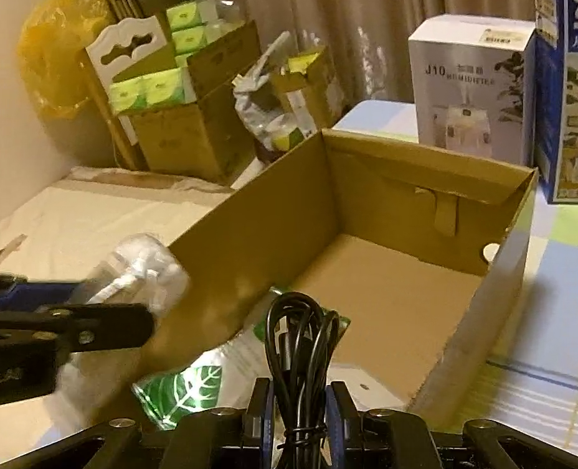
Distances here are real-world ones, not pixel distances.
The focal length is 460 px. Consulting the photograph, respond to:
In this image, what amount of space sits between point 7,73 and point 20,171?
0.360 m

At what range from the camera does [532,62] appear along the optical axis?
1.416 ft

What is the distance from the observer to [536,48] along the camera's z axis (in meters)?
0.441

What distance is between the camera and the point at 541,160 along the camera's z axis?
49.2 cm

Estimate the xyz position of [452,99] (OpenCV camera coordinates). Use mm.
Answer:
(184, -156, 493)

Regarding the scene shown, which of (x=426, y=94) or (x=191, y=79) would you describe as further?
(x=191, y=79)

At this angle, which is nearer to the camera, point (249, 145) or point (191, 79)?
point (191, 79)

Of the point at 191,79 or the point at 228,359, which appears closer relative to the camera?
the point at 228,359

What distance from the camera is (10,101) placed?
1374mm

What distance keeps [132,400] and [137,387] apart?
0.011 metres

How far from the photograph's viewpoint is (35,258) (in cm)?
121.1

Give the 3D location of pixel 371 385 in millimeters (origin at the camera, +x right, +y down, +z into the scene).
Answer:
(60, 109, 324)

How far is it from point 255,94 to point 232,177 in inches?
10.36

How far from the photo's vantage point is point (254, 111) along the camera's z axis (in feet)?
3.965

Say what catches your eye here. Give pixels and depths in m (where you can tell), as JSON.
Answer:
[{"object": "open cardboard box", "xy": [399, 180], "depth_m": 0.416}, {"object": "coiled black cable", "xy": [300, 347]}, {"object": "swab pack", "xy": [145, 270], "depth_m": 0.190}, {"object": "green leaf-print packet", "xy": [200, 385], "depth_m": 0.320}]

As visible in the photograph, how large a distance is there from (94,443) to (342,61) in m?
1.815

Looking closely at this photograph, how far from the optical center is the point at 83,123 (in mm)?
1616

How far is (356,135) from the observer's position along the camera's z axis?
0.425 metres
